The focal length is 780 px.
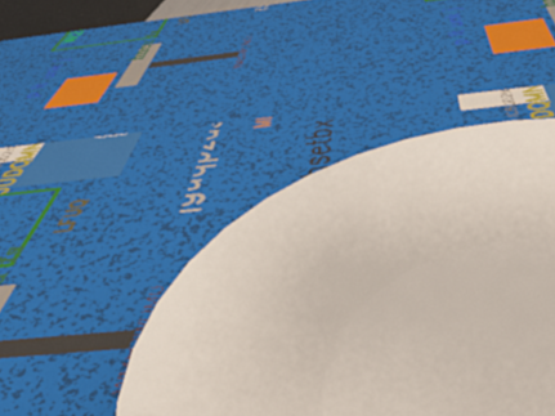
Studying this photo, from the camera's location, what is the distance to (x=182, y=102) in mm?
264

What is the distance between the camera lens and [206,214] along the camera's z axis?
20.0 centimetres

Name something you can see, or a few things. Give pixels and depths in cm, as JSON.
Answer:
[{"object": "plate", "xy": [469, 363], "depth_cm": 13.3}]

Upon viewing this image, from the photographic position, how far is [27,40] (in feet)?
1.16

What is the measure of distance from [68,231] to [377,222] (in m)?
0.09

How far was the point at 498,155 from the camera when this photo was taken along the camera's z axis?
17.3cm

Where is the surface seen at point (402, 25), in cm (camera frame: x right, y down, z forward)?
(4.6, -6.8, 28.9)

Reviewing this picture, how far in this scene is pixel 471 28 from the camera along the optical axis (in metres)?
0.27

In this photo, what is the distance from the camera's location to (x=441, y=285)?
15.3cm

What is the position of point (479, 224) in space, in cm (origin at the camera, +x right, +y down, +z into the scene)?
(4.3, 0.4, 16.4)

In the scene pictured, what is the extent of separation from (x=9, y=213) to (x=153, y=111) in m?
0.06

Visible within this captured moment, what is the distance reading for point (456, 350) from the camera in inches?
5.37

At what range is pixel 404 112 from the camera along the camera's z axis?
22.8 cm
